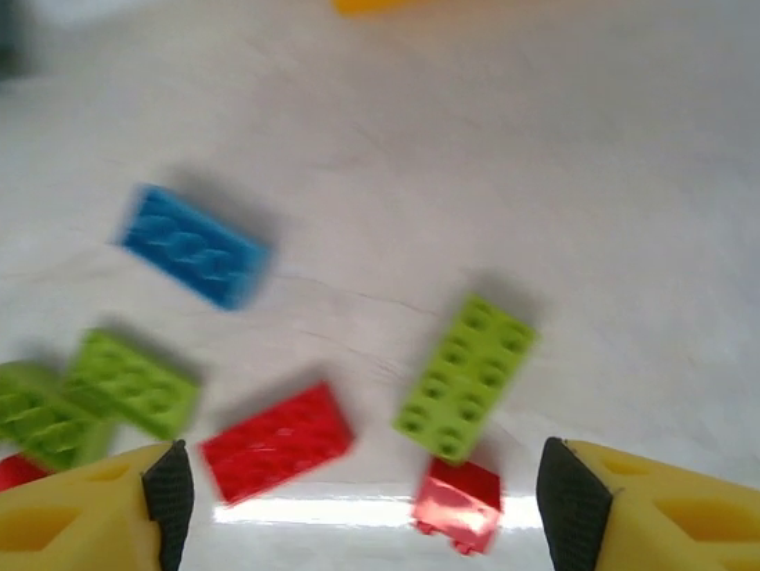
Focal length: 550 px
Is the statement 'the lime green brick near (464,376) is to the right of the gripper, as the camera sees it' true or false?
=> true
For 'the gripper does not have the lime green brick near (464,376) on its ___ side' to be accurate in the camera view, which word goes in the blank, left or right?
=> left
